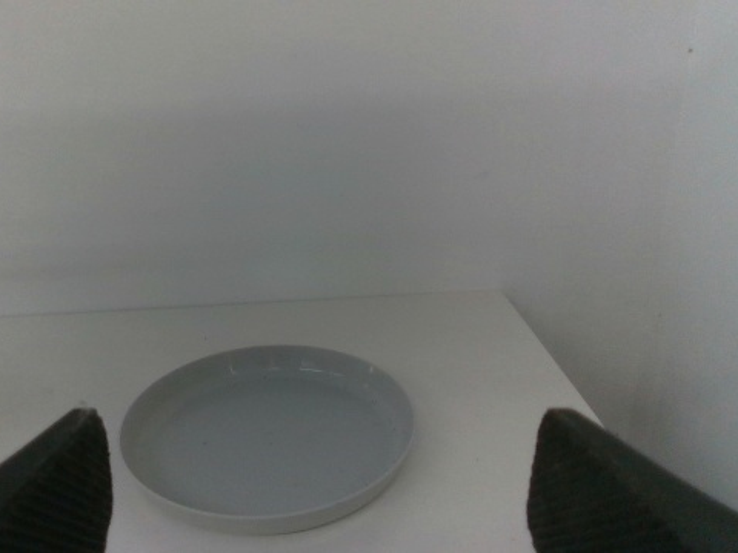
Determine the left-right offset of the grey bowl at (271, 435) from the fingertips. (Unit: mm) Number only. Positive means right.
-17
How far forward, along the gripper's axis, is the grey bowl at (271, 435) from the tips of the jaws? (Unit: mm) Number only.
292
